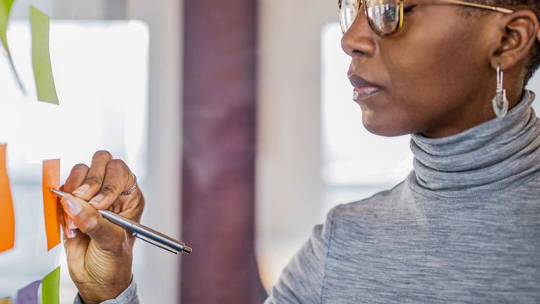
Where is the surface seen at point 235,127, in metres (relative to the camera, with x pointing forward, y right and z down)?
(1.60, -0.08, -0.06)

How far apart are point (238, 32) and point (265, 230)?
48 centimetres

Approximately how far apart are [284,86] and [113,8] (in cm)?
49

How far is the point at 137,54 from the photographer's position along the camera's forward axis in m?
1.66

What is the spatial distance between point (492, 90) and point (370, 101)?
0.50 ft

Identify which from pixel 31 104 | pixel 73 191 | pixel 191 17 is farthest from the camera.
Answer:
pixel 191 17

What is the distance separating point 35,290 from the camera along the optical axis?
0.73m

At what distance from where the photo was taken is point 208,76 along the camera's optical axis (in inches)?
62.5

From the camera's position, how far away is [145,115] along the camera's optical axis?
5.43 ft

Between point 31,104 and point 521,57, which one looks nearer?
point 521,57

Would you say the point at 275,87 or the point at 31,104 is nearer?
the point at 31,104

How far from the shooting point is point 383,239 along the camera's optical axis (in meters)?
0.85

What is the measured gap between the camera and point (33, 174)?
1.48 m

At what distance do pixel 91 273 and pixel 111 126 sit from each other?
36.4 inches

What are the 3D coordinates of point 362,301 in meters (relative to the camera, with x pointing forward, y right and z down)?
(0.83, 0.11, 0.18)

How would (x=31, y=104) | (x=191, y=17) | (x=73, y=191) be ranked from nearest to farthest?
1. (x=73, y=191)
2. (x=31, y=104)
3. (x=191, y=17)

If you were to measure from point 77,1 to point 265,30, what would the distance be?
0.49m

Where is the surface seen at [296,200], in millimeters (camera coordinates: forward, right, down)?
(1678, 65, 121)

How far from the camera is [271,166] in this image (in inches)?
65.4

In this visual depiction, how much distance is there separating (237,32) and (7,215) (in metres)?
0.99

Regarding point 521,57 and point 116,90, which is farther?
point 116,90

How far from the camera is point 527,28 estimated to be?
79 cm

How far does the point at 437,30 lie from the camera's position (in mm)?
773
